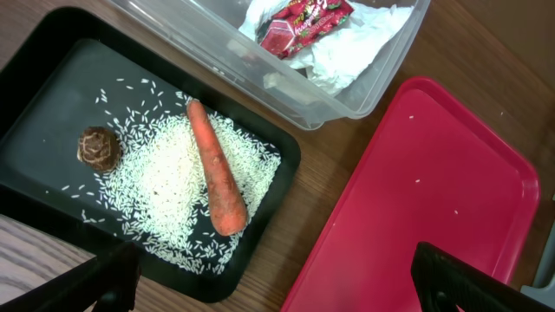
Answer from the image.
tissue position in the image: (347, 52)
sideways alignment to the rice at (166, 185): Left 12 cm
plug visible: False
